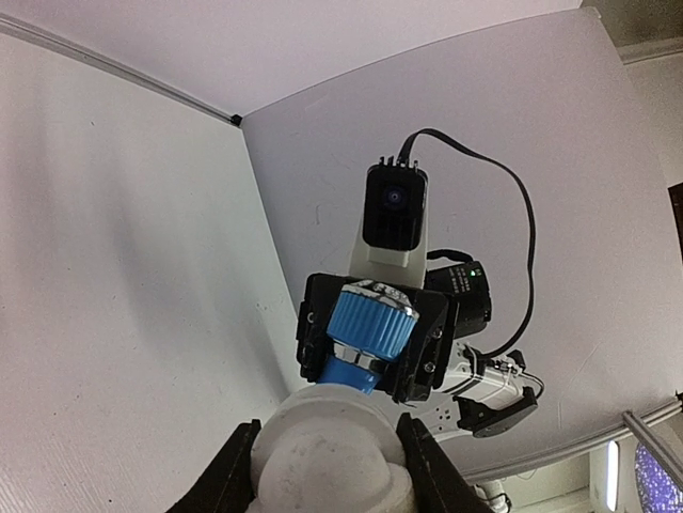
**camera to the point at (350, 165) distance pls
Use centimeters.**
81.0cm

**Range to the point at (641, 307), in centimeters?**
63.9cm

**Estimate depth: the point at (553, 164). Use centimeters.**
68.7cm

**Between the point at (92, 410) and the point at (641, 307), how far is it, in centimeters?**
103.7cm

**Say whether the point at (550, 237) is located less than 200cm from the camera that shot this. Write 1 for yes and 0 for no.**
1

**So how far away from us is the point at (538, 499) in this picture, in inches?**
137.8in

